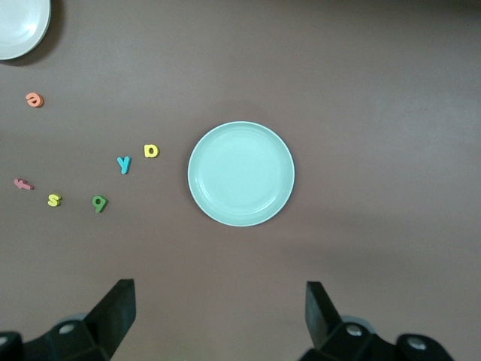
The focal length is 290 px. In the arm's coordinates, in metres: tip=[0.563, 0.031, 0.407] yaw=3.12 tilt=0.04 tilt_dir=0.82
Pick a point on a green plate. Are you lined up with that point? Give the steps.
Green plate: at (240, 173)
Spot straight below the gripper: (240, 182)
Offset right in the image ≈ 0.002 m
Offset up in the image ≈ 0.017 m
Image right, in the arm's axes = (cos(yaw), sin(yaw)) = (cos(3.12), sin(3.12)) = (-1.000, 0.022)
Image up, in the arm's axes = (-sin(yaw), cos(yaw)) = (-0.022, -1.000)
Move = offset right * image right + offset up * image up = 0.002 * (-1.000, 0.022) + 0.017 * (-0.022, -1.000) = (-0.002, -0.017) m
Goal = tip + move = (0.563, 0.031) + (-0.002, -0.017) = (0.561, 0.014) m
Length of the move = sqrt((-0.002)^2 + (-0.017)^2) = 0.017 m
Lined up (within 0.02 m)? 0.017 < 0.02, so yes
